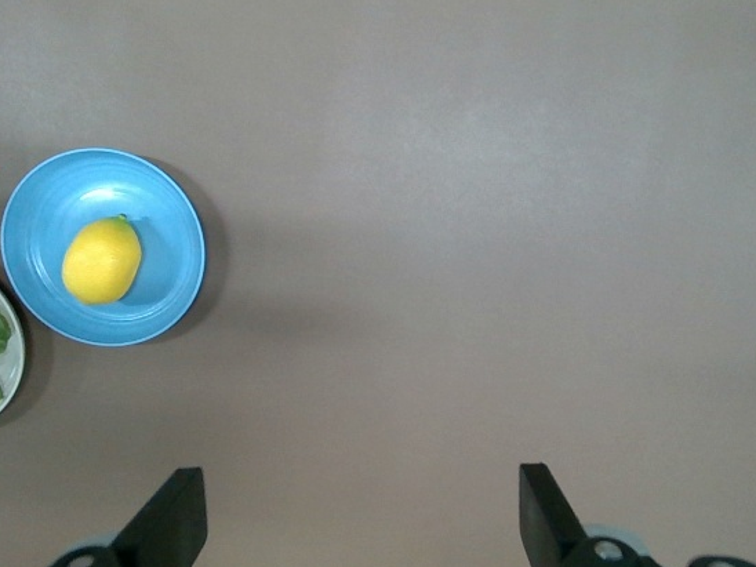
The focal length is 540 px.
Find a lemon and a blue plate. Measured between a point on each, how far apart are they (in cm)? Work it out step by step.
Lemon: pixel (100, 261), depth: about 49.2 cm
Blue plate: pixel (37, 207), depth: about 53.1 cm
Gap in the image plane: about 10.2 cm
Depth gap = 53.1 - 49.2 = 3.9 cm
Total distance = sqrt(gap in the image plane^2 + depth gap^2) = sqrt(10.2^2 + 3.9^2) = 10.9 cm
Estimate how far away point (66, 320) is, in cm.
54.6
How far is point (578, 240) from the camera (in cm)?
57.2
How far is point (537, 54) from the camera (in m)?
0.540
